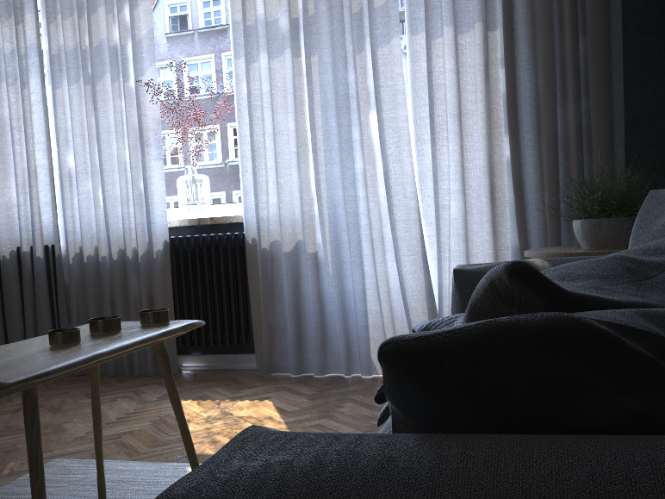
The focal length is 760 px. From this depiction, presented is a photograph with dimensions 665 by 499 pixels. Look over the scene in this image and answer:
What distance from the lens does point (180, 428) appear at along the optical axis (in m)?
1.83

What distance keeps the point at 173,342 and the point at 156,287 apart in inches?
12.4

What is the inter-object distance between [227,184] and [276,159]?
629 millimetres

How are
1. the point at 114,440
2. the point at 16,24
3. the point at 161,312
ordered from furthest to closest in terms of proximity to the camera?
the point at 16,24, the point at 114,440, the point at 161,312

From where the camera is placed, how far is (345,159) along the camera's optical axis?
3.71m

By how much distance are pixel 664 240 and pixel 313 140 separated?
2.78 metres

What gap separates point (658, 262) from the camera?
98 cm

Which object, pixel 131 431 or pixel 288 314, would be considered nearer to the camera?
pixel 131 431

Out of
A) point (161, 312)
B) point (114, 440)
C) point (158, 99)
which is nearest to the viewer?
point (161, 312)

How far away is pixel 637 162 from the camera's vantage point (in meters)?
3.61

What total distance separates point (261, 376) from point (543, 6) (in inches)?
86.7

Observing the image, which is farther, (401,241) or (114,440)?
(401,241)

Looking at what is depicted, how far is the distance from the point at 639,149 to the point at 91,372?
2.77 metres

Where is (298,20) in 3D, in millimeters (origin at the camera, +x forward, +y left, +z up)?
(3763, 167, 1113)

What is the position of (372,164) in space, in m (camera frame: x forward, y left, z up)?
(3.68, -0.19, 0.41)

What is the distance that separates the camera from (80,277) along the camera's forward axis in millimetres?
4191

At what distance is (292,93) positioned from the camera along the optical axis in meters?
3.83

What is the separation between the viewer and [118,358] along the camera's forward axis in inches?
164

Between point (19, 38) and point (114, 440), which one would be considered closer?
point (114, 440)

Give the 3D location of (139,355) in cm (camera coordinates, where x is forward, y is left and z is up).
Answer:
(409, 105, -58)

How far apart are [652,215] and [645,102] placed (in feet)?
5.84

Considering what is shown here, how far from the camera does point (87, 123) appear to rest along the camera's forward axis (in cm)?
408

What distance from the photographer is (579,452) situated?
512 millimetres
